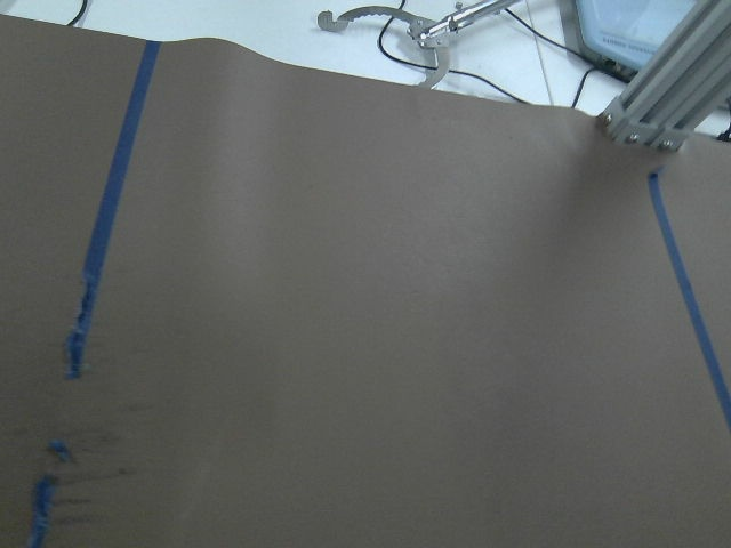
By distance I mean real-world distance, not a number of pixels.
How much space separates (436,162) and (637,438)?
0.743 ft

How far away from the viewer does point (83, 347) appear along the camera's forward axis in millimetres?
279

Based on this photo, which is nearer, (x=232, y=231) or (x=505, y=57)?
(x=232, y=231)

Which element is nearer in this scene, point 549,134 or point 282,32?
point 549,134

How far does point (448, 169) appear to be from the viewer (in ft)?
1.289

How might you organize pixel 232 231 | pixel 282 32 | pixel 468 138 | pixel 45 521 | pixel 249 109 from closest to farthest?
pixel 45 521
pixel 232 231
pixel 249 109
pixel 468 138
pixel 282 32

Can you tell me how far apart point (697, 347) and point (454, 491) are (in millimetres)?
208

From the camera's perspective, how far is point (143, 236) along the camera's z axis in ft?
1.034

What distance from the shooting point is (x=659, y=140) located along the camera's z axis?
1.445 ft

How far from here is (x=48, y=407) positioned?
26.2cm

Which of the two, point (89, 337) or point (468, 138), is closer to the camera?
point (89, 337)

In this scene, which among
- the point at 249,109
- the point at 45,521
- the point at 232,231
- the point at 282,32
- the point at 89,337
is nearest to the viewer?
the point at 45,521

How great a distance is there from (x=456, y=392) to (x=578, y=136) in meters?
0.257

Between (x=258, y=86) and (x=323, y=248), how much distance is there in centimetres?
14.3

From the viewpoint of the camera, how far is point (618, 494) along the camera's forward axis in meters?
0.302

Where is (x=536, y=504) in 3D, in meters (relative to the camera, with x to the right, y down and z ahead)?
(0.093, 0.124, 0.289)

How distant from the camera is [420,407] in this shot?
0.302 meters

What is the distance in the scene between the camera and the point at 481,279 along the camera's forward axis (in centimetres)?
35.3

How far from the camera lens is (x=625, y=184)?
42.5 cm

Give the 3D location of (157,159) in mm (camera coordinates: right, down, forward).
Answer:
(-135, -76, 343)

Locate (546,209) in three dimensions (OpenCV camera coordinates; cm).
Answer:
(13.4, -5.0, 39.5)

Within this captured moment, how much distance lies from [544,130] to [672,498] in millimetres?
281

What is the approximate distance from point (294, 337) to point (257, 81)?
0.203m
